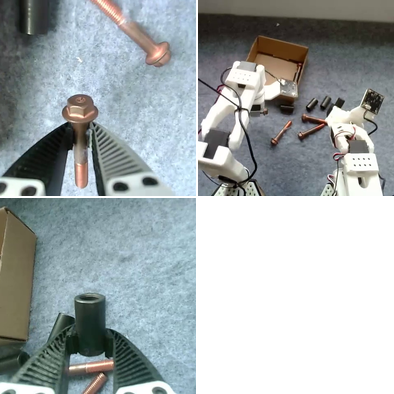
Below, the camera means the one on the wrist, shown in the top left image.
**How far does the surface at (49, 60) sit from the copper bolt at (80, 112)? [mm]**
Best guess: 57 millimeters.

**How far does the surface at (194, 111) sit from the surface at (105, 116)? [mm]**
Somewhere around 90 millimeters.

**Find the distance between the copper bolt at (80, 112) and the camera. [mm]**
I'd say 105 millimeters.

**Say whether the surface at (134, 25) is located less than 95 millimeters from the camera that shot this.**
no

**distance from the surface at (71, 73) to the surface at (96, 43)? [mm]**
About 30 millimeters, straight-line.

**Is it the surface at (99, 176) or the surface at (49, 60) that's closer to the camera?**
Should be the surface at (99, 176).

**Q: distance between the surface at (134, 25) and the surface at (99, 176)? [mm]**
I'd say 102 millimeters.

